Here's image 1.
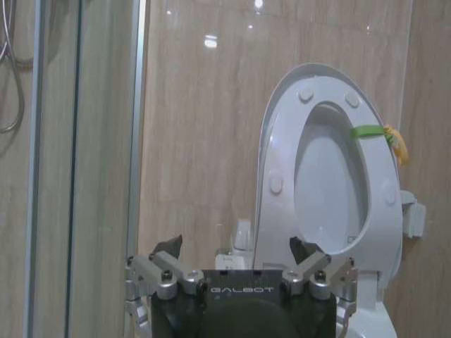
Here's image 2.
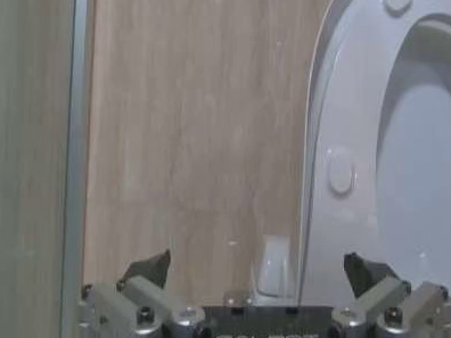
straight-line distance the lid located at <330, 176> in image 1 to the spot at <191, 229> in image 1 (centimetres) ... 52.5
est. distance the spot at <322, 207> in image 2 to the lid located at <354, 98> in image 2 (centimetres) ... 11.5
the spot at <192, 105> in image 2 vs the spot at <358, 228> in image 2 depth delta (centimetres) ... 35.1
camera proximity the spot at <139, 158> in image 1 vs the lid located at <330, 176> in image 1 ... lid located at <330, 176> in image 1
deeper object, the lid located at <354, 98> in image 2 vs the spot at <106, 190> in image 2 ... spot at <106, 190> in image 2
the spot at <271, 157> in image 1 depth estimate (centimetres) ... 57.1
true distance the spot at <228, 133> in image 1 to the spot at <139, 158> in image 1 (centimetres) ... 35.0
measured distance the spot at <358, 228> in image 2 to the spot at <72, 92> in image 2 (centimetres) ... 59.6
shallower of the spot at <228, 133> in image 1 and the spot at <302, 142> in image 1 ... spot at <302, 142> in image 1
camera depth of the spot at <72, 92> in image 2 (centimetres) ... 76.5
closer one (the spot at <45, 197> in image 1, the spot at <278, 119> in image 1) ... spot at <278, 119> in image 1
